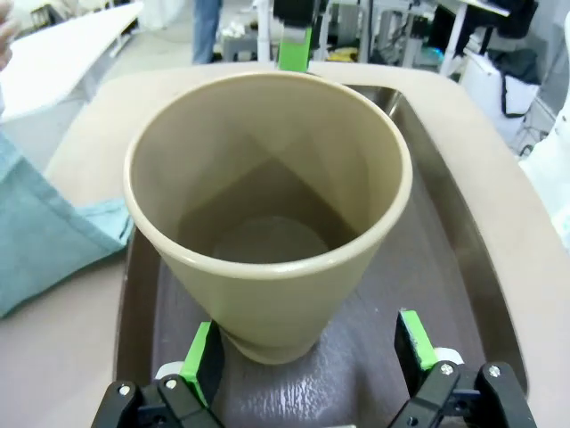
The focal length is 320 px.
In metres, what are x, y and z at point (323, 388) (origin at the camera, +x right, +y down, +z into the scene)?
(0.026, 0.113, 0.196)

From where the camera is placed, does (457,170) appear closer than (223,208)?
No

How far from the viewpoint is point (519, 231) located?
0.286 m

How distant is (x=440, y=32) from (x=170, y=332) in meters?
2.813

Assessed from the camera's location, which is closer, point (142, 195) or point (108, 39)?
point (142, 195)

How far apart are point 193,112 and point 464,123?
422 millimetres

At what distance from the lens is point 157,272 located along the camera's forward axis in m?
0.245

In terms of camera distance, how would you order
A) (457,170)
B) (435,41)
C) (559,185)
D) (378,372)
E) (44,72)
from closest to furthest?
(378,372), (457,170), (559,185), (44,72), (435,41)

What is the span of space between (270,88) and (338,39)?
2.357m

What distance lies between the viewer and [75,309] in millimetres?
224

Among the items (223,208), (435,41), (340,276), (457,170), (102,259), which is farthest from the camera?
(435,41)

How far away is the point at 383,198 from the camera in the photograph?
0.100 m

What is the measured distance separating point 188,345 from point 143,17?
11.952 feet

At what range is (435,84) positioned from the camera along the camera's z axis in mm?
464

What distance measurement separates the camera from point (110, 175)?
1.039 feet

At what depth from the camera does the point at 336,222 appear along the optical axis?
13.8 centimetres

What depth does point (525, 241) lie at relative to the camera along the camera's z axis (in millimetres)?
278

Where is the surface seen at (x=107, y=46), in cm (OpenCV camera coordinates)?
(-43.2, -41.9, 62.6)

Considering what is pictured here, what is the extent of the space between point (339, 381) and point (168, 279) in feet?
0.492

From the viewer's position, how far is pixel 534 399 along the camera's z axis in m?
0.180

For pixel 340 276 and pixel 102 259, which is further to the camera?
pixel 102 259

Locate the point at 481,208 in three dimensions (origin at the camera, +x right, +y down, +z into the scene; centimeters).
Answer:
(21.1, -1.2, 30.4)

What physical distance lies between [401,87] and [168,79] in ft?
1.162
